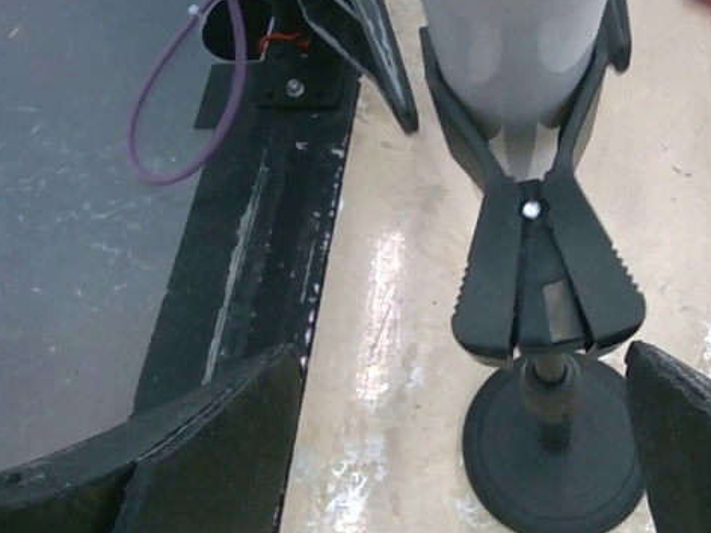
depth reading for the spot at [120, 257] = 51 centimetres
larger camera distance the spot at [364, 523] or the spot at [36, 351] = the spot at [36, 351]
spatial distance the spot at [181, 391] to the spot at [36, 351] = 12 centimetres
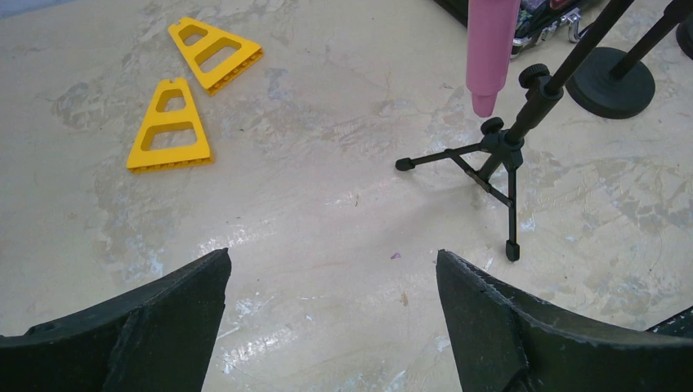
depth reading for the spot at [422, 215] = 39 centimetres
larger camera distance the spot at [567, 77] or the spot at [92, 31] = the spot at [92, 31]
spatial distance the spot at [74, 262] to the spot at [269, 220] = 21 centimetres
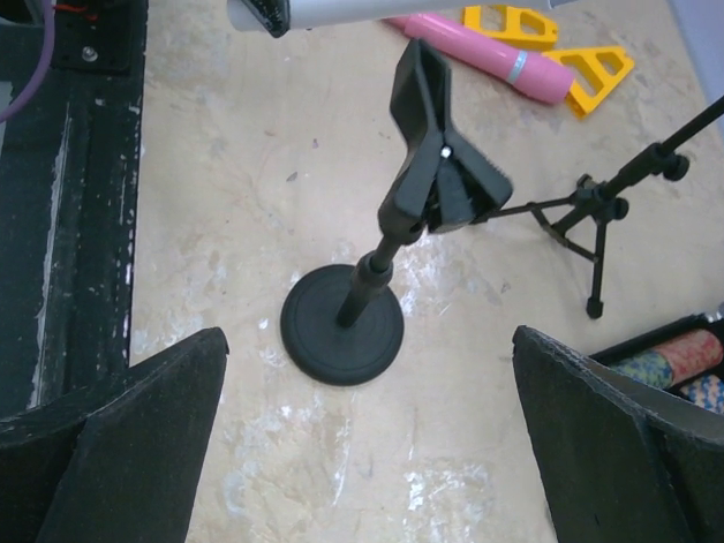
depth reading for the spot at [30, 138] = 45 centimetres
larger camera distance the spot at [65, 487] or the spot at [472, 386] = the spot at [472, 386]
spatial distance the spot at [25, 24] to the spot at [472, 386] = 55 centimetres
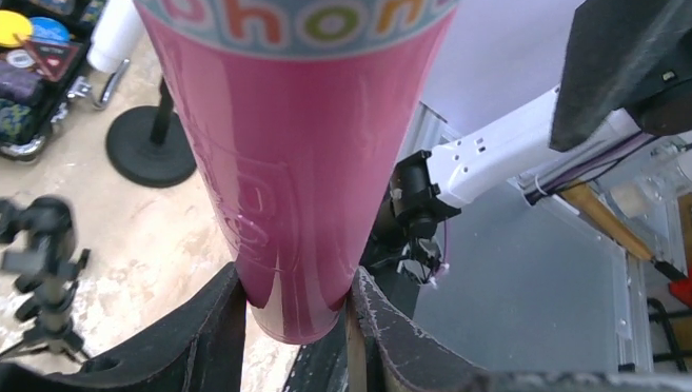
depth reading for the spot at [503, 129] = 47 centimetres
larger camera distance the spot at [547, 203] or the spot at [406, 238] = the spot at [547, 203]
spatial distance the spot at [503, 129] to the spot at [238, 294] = 41 centimetres
